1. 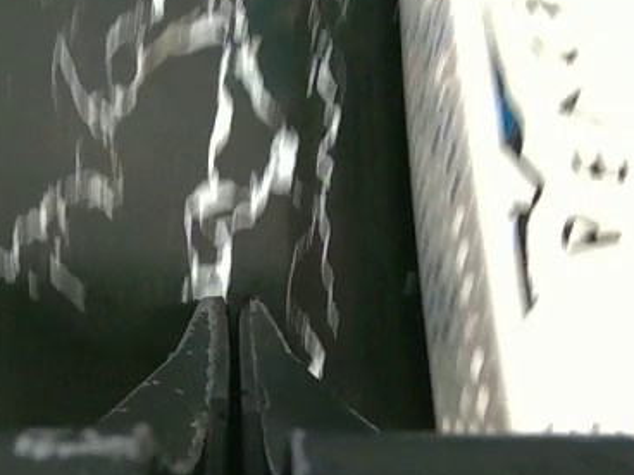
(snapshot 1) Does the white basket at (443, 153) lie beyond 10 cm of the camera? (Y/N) Y
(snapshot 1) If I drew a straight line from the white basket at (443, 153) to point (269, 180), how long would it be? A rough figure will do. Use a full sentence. A straight line from the white basket at (443, 153) to point (269, 180) would be 7 cm long.
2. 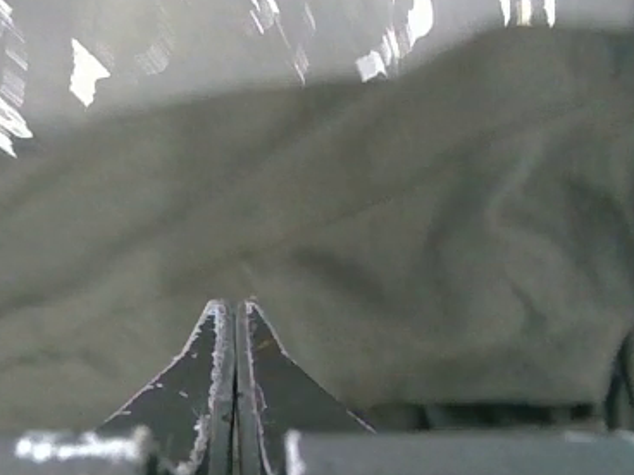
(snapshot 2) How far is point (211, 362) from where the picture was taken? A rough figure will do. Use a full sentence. The range from the camera to point (211, 362) is 10 cm.
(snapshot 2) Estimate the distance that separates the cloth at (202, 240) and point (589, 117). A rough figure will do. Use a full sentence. The cloth at (202, 240) and point (589, 117) are 11 cm apart.
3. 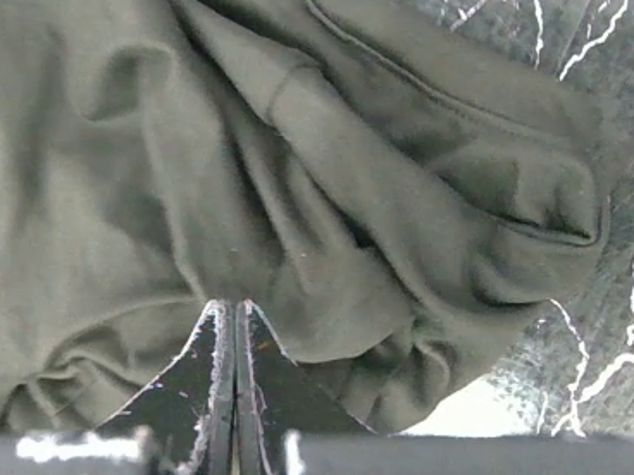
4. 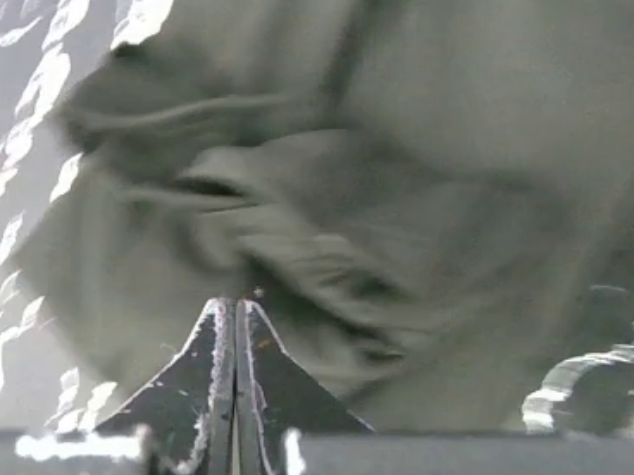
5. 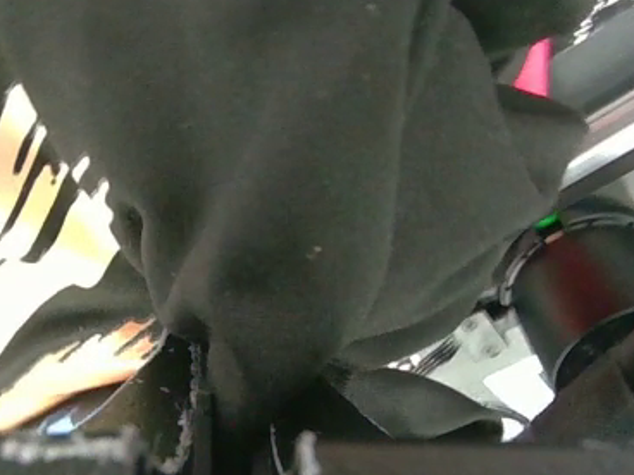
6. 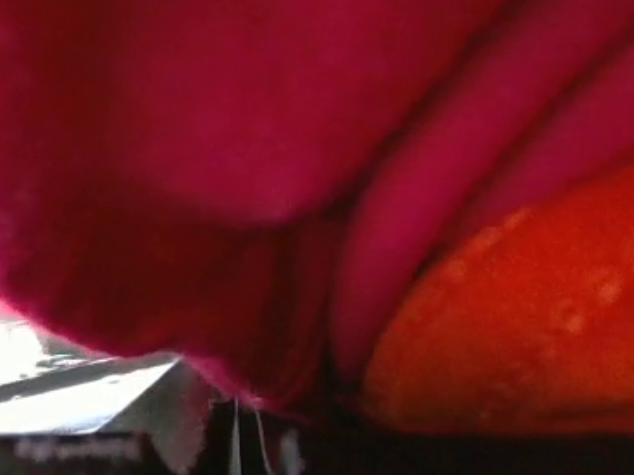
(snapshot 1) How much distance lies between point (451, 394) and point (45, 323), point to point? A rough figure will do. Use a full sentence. The actual distance between point (451, 394) and point (45, 323) is close to 14 cm.
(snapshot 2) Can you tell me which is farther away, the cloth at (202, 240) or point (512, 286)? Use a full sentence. Between the cloth at (202, 240) and point (512, 286), the one lying at greater depth is the cloth at (202, 240).
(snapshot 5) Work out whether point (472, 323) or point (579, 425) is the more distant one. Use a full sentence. When point (472, 323) and point (579, 425) are compared by camera distance, the farther is point (472, 323).
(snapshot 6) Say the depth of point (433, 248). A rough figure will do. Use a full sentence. From the lens, point (433, 248) is about 7 cm away.
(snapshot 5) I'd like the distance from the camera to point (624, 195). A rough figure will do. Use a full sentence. The distance from the camera to point (624, 195) is 28 cm.
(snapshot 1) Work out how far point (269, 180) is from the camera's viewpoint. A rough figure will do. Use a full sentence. Point (269, 180) appears at a camera distance of 27 cm.
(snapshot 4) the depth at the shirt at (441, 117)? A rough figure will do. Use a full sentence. The distance between the lens and the shirt at (441, 117) is 26 cm.
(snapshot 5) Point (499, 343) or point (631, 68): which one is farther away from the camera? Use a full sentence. Given point (499, 343) and point (631, 68), the farther one from the lens is point (499, 343).
